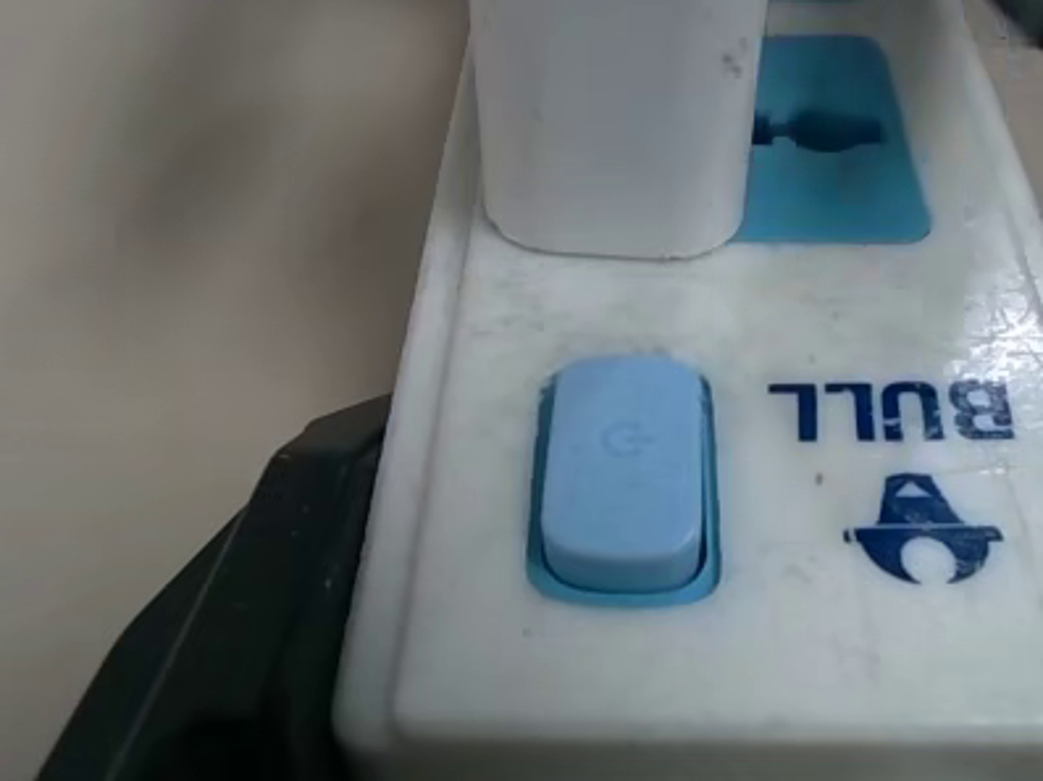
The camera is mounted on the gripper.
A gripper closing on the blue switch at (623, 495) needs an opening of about 1 centimetre.
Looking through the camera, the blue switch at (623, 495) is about 7 centimetres away.
